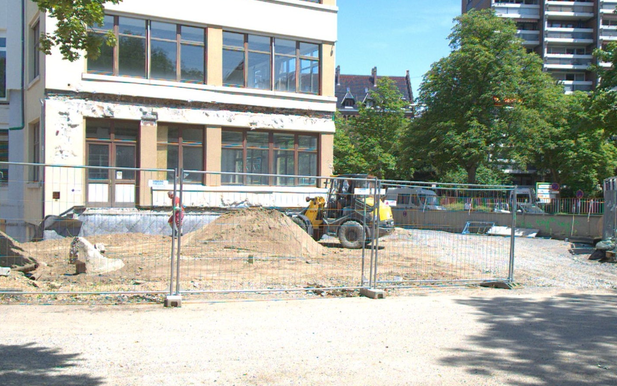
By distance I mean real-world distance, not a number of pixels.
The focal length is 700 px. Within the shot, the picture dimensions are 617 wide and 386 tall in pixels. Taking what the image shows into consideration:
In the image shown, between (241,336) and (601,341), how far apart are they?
438 cm

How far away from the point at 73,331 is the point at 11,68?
27724mm

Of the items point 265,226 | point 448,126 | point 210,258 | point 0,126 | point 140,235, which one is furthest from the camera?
point 448,126

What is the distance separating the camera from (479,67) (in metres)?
42.5

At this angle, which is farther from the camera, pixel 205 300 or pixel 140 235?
pixel 140 235

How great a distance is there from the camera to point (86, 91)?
28.8 meters

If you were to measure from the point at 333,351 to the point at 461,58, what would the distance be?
36.8 m

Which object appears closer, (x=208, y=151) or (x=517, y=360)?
(x=517, y=360)

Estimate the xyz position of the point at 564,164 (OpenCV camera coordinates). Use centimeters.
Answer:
(2082, -224, 5649)

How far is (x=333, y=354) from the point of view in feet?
24.8

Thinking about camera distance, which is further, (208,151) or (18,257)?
(208,151)

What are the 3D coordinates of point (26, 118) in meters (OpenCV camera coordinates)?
(-12.92, -3.26, 32.73)

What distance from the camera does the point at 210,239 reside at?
21.9 metres

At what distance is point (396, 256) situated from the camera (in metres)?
21.4

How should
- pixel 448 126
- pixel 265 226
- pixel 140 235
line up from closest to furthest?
1. pixel 265 226
2. pixel 140 235
3. pixel 448 126

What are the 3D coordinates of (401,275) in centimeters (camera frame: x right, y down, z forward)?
(201, 171, 1513)

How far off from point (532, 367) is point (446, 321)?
9.58ft

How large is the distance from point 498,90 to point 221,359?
1486 inches

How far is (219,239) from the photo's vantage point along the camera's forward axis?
71.7 ft

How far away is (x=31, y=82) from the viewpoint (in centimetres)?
3228

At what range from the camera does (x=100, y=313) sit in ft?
32.8

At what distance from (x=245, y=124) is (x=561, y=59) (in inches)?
2190

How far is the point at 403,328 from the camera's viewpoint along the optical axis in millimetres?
9252
